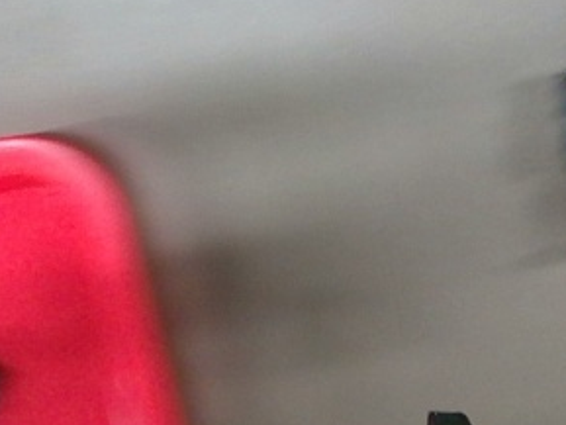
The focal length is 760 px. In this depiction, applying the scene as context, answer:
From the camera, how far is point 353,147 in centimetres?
30.8

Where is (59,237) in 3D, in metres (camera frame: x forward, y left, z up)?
(0.303, 0.090, -0.010)

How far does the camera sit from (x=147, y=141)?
0.984ft

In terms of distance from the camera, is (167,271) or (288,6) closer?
(288,6)

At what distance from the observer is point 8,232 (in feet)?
0.989

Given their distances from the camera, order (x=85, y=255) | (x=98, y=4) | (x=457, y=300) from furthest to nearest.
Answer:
(x=457, y=300) > (x=85, y=255) > (x=98, y=4)

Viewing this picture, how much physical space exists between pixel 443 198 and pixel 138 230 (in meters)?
0.126

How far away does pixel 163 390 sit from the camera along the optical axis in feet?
0.997

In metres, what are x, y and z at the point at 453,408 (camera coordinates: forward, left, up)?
(0.343, -0.074, -0.085)

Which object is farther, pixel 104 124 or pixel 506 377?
pixel 506 377

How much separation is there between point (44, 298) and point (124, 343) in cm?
4.0

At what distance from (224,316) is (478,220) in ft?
0.372

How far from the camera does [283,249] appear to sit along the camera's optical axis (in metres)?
0.317

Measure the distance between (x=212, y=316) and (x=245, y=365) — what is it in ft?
0.087

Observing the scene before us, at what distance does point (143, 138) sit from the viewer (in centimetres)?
29.9

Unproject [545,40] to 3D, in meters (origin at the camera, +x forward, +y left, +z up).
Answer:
(0.302, -0.105, 0.069)

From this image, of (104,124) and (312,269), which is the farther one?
(312,269)

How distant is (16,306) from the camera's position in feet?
1.017

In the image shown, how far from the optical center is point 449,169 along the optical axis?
31.4cm

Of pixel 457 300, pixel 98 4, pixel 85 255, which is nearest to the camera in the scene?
pixel 98 4

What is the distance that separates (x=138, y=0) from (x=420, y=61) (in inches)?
4.47

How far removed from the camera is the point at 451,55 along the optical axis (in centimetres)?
30.1
